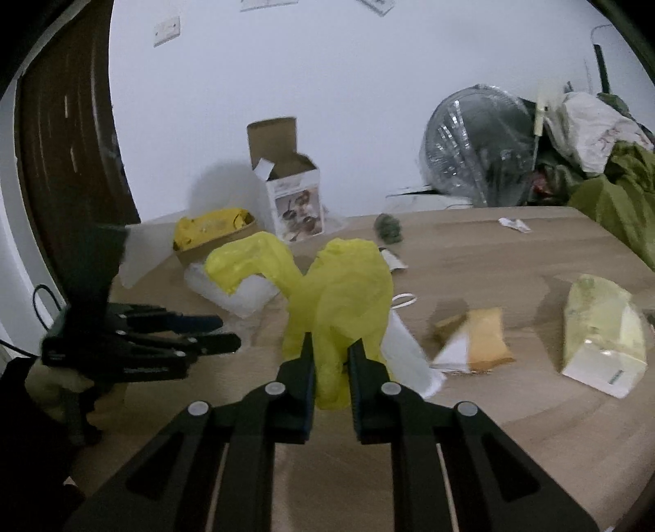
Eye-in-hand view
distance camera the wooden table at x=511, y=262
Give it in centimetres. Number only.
29.2
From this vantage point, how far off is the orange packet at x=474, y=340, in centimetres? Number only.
16.8
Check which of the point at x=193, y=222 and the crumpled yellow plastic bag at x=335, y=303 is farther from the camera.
point at x=193, y=222
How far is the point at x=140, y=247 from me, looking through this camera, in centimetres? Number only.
38.4
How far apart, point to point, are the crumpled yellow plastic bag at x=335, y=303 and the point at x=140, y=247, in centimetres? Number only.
46.2
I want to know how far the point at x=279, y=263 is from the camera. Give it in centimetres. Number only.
16.8
